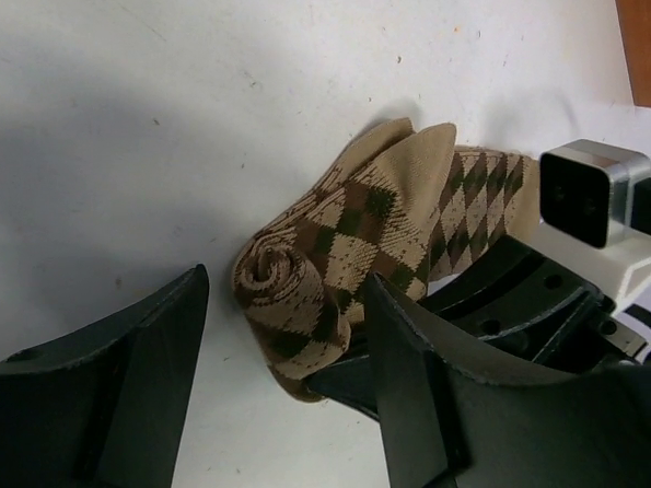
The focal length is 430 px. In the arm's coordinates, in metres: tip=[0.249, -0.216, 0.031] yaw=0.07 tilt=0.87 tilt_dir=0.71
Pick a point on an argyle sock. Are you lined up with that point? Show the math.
Argyle sock: at (410, 217)
Where the gripper would land if lowered straight down: (269, 270)
Error right in the picture ≈ 0.072 m
Error up in the picture ≈ 0.005 m
Picture right, in the arm's axes = (cos(yaw), sin(yaw)) = (cos(0.07), sin(0.07)) = (0.998, 0.070)
Picture up, in the arm's axes = (-sin(yaw), cos(yaw)) = (-0.070, 0.998)
Move = error right × picture right + error up × picture up = 0.072 × (0.998, 0.070) + 0.005 × (-0.070, 0.998) = (0.072, 0.010) m
Target = tip + move = (0.249, -0.216) + (0.072, 0.010) = (0.321, -0.206) m
Length of the move = √(0.072² + 0.010²) = 0.073 m
Lined up (within 0.02 m)? 0.073 ≥ 0.02, so no
